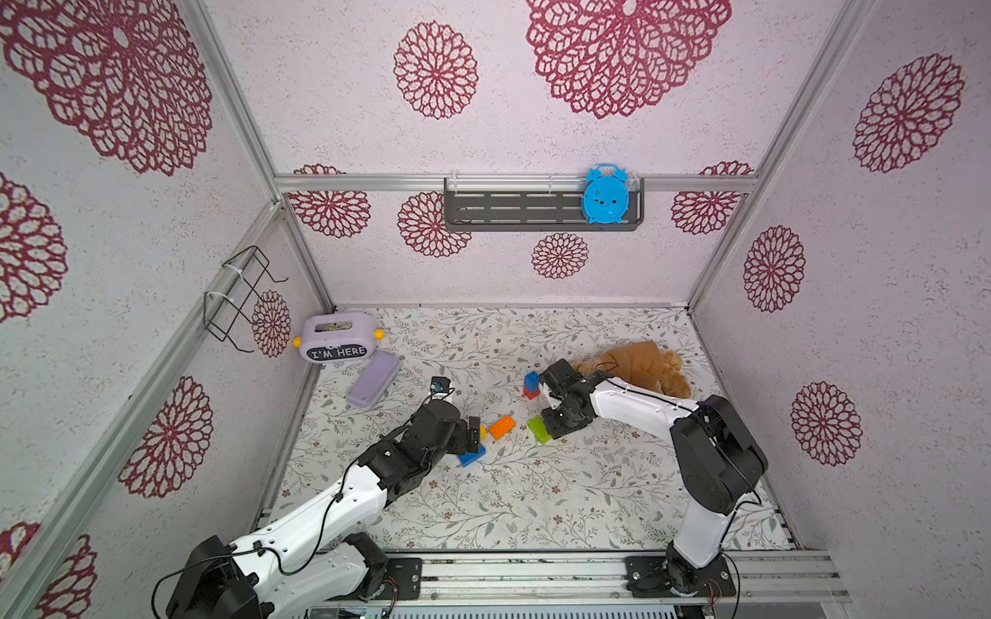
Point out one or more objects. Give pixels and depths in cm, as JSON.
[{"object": "purple pencil case", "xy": [369, 386], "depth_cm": 101.1}, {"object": "blue alarm clock toy", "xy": [605, 196], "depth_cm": 90.4}, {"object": "purple toy radio clock", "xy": [344, 336], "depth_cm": 104.0}, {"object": "brown plush teddy bear", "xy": [662, 371], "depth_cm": 97.8}]
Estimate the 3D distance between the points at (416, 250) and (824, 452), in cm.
108.9
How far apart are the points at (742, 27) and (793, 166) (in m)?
0.32
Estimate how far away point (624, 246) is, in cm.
111.8
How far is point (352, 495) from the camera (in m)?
0.51
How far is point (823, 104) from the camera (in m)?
0.79
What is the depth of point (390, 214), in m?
1.03
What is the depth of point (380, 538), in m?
0.81
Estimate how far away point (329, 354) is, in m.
1.05
